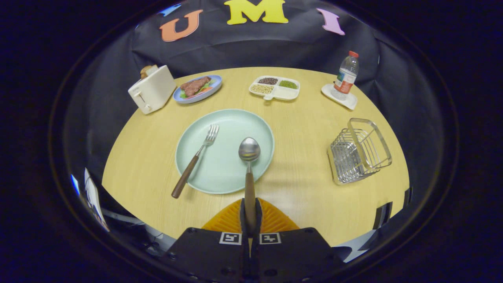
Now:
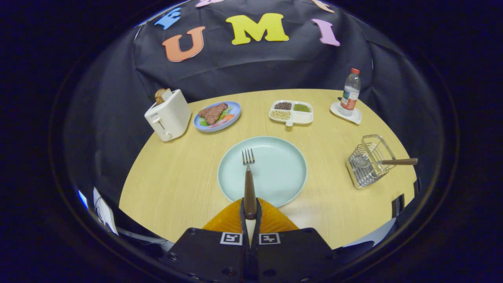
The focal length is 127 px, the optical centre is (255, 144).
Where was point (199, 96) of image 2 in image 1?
[186, 71]
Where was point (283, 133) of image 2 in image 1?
[260, 107]
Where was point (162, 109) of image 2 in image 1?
[142, 84]
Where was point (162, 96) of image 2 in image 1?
[146, 72]
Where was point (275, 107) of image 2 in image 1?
[258, 81]
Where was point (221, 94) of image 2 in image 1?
[210, 69]
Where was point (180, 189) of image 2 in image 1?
[148, 162]
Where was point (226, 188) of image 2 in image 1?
[182, 162]
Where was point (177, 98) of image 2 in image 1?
[161, 73]
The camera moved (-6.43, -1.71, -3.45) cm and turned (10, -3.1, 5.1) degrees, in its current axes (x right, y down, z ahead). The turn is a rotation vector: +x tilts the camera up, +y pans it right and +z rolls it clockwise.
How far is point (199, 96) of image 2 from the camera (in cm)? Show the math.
Match in image 1: (186, 71)
Lens distortion: too large to triangulate
Depth by eye ~ 78.0 cm
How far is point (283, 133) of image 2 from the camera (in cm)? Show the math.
Match in image 1: (260, 107)
Lens distortion: too large to triangulate
Depth by eye ~ 39.1 cm
